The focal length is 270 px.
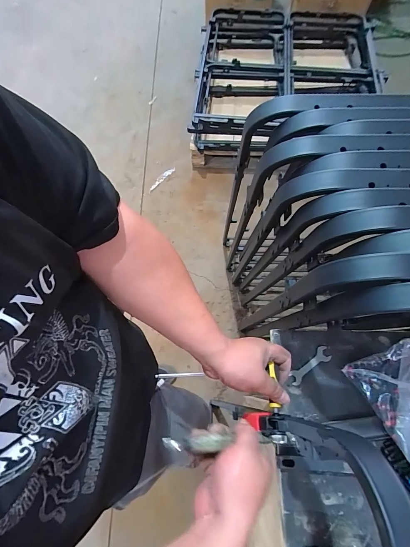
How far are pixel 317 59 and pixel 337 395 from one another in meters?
2.280

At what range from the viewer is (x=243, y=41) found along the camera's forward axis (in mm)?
1924

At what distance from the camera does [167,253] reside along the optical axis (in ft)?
1.101

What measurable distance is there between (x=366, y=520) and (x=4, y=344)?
0.612 m

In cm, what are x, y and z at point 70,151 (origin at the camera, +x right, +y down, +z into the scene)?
(-12.7, -11.5, 25.9)

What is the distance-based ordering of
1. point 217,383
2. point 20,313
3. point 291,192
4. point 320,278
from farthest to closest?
point 217,383
point 291,192
point 320,278
point 20,313

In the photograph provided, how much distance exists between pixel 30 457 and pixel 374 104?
59.5cm

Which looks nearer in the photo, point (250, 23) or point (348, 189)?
point (348, 189)

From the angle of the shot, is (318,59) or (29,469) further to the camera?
(318,59)

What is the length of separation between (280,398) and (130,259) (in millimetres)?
287

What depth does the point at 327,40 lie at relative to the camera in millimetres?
2032

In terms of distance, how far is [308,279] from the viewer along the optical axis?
0.367 metres

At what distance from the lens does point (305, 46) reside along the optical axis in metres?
2.076

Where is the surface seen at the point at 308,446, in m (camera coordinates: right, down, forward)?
(0.126, 0.210, 0.333)

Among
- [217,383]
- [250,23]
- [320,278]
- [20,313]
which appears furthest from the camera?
[250,23]

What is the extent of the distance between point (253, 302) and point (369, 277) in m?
1.073

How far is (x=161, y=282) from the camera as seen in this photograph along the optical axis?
0.335 metres

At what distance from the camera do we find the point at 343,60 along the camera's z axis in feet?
6.624

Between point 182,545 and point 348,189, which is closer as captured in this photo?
point 182,545

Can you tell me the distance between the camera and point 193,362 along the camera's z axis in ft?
4.198

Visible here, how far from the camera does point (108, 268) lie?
0.316m

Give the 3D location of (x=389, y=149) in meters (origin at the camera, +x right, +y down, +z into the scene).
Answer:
(0.253, -0.171, 0.377)

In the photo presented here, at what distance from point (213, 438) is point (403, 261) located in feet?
0.977
